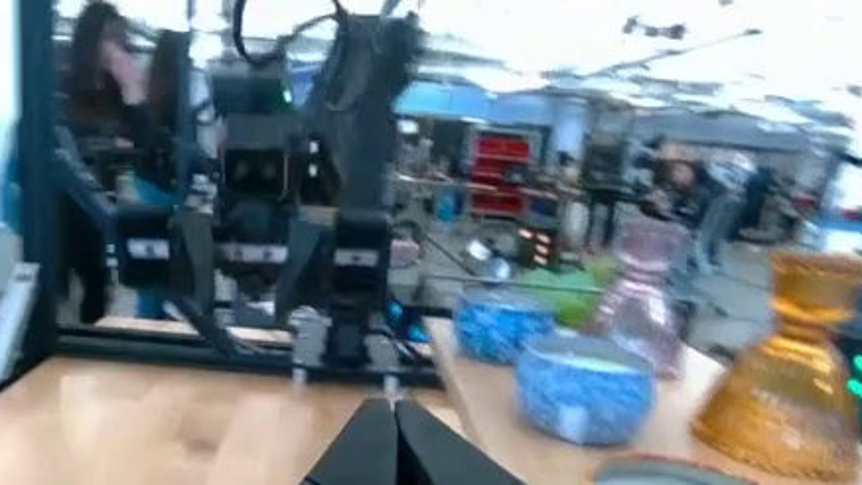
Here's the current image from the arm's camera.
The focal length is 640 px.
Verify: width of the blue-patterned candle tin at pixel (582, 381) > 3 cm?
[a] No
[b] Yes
b

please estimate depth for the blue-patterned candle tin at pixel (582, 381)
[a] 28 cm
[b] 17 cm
a

